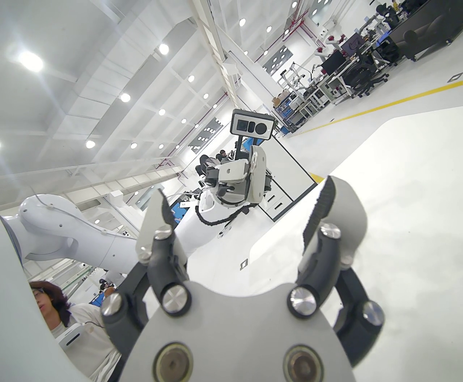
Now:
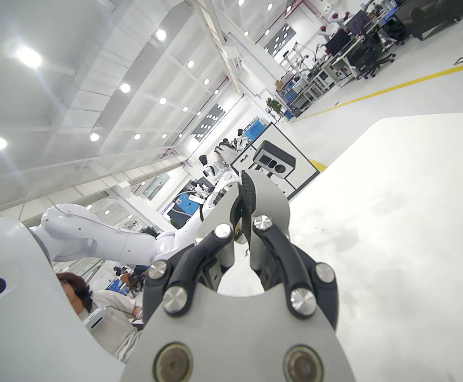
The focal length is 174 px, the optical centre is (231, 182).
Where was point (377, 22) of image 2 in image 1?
[371, 44]
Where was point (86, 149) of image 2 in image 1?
[80, 155]
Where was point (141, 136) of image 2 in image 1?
[138, 146]
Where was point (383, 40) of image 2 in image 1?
[377, 62]
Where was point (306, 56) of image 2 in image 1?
[303, 76]
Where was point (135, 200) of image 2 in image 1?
[127, 209]
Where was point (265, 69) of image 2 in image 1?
[263, 87]
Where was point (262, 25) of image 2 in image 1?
[261, 46]
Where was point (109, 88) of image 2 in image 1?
[109, 97]
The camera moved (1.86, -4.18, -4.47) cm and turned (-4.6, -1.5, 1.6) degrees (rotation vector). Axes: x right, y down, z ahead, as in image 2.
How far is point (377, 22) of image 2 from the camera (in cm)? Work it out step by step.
Match in image 1: (371, 44)
Lens distortion: too large to triangulate
Depth by eye ≈ 301.2 cm
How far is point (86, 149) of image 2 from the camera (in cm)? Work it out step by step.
Match in image 1: (80, 155)
Lens distortion: too large to triangulate
Depth by eye ≈ 368.5 cm
